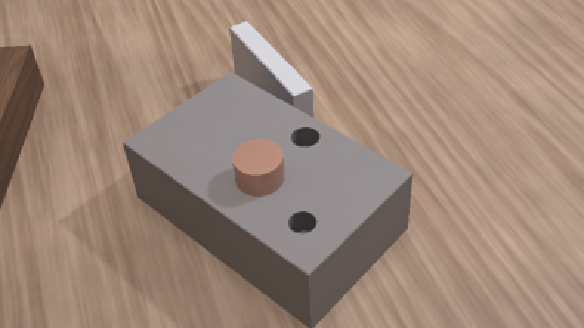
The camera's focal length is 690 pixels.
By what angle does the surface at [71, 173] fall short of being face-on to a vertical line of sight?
0°.

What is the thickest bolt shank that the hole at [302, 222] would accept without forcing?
0.5 inches.

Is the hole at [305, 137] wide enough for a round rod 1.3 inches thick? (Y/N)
N.

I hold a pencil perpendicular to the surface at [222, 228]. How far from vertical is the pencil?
90°.

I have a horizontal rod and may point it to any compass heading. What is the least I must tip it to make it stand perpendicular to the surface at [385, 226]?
0°.

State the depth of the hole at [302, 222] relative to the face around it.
0.6 inches.

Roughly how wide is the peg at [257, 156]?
1.0 inches.

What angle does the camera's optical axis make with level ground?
45°.

